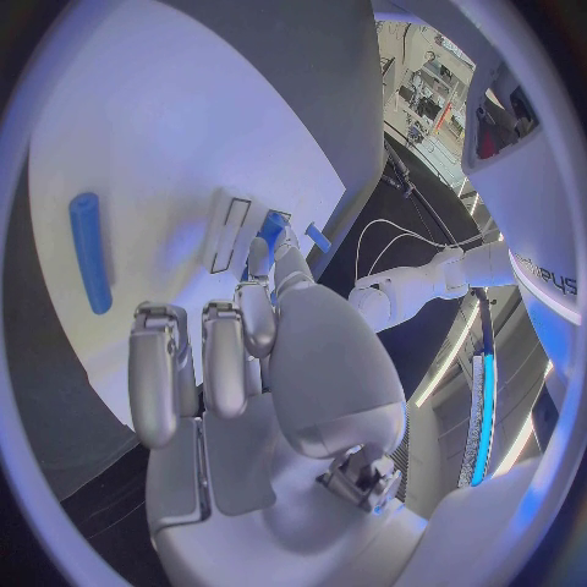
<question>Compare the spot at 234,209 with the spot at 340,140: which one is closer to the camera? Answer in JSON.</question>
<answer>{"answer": "spot at 234,209"}</answer>
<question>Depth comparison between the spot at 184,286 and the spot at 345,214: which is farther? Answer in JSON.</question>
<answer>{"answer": "spot at 345,214"}</answer>
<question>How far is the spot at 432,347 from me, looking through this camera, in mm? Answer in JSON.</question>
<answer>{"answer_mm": 818}</answer>
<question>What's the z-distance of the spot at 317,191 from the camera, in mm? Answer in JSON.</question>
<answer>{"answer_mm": 209}</answer>
